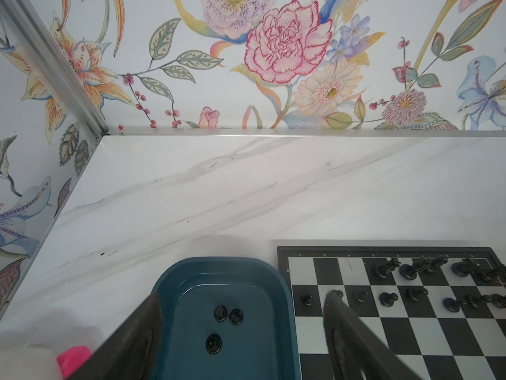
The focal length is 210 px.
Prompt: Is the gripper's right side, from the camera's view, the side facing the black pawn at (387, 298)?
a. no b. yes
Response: b

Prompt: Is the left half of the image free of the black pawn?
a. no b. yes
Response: b

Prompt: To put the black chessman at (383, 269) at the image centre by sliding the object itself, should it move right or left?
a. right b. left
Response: b

